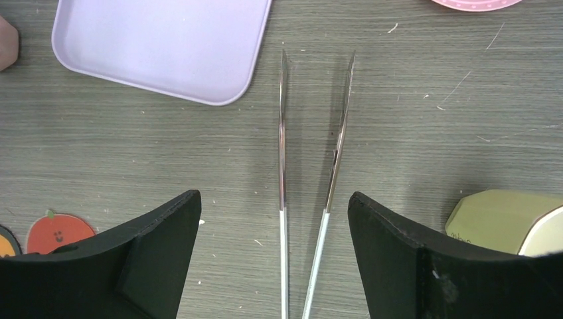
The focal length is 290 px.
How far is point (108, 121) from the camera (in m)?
0.309
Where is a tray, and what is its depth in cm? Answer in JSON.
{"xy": [174, 48], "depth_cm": 29.7}
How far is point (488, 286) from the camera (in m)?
0.052
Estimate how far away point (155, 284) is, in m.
0.097
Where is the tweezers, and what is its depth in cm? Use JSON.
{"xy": [336, 154], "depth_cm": 28.2}
